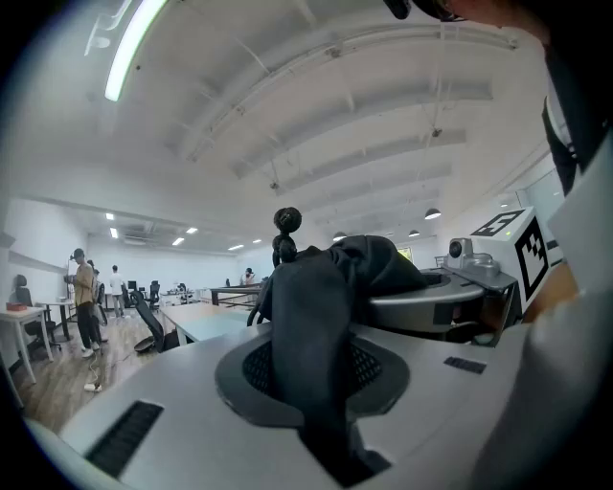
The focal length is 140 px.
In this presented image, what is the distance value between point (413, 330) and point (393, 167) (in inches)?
184.85

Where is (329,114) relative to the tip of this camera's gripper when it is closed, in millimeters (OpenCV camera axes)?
(395, -2338, 1870)

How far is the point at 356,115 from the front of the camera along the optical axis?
76.06 inches

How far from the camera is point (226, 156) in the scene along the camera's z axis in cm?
248.1

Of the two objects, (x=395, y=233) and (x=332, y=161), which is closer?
(x=332, y=161)

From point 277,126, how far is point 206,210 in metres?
2.10

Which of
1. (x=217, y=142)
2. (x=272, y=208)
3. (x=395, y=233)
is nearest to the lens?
(x=217, y=142)

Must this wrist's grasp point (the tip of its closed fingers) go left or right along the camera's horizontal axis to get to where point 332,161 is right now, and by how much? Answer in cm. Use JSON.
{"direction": "right", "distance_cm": 64.9}

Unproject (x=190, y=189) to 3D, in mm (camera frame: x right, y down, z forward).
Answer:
(-2208, -1087, 2213)

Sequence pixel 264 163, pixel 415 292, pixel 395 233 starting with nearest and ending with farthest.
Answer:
1. pixel 415 292
2. pixel 264 163
3. pixel 395 233

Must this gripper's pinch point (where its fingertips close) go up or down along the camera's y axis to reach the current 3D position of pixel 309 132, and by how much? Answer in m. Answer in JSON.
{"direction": "up", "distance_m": 2.196}

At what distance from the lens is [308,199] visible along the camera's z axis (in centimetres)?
489.6

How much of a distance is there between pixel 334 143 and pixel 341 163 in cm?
70.9

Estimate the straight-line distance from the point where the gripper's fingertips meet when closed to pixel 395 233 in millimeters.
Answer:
7577

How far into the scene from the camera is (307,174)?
3736mm

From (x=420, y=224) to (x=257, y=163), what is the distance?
6.98m

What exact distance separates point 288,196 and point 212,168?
97.48 inches

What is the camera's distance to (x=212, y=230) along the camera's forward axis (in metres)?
2.68

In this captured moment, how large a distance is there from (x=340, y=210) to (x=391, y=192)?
1.93 meters

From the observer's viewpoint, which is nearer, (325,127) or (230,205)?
(325,127)

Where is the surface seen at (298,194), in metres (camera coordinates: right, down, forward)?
(-0.269, -1.677, 4.560)

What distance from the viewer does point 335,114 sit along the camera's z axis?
6.479 ft

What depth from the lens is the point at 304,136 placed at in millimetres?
2384

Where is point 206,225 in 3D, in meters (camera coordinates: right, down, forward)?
(-2.009, -0.417, 2.561)

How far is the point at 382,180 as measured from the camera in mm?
4019

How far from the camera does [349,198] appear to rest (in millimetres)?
4652

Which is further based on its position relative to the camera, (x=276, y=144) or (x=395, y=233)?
(x=395, y=233)
